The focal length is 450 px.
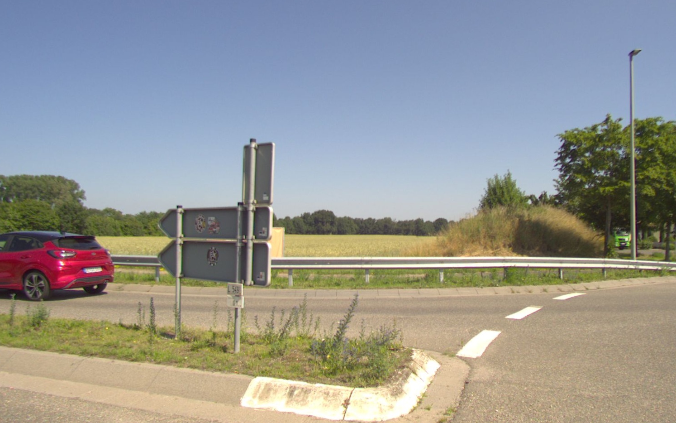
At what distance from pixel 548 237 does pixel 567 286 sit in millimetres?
15306

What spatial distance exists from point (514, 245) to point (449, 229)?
3791 mm

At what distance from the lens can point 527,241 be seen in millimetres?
24505

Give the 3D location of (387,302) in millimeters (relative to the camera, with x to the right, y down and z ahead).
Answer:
(1104, 1972, 9939)

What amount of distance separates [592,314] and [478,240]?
16.6 meters

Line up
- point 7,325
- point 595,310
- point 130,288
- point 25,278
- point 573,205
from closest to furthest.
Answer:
point 7,325 < point 595,310 < point 25,278 < point 130,288 < point 573,205

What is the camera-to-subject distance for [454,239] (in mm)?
25084

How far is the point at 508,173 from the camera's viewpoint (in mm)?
43492

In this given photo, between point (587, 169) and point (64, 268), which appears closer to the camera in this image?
point (64, 268)

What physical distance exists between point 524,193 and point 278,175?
42.5 metres

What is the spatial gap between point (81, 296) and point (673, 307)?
1228 cm

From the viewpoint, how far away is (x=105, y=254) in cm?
1015

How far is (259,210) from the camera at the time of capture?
4760 millimetres

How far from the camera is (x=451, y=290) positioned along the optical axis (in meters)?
11.0

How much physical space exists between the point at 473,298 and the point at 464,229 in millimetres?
15765

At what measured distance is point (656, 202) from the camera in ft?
75.3

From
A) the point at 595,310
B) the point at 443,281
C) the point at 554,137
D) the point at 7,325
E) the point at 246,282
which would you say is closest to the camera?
the point at 246,282

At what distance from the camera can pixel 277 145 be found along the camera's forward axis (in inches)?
186

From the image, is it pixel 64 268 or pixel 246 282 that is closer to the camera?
pixel 246 282

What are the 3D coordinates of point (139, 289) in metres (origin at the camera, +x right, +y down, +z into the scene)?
(-5.29, 2.02, 12.22)

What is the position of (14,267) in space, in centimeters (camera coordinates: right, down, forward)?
(-718, 122, 1030)

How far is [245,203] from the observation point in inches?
192
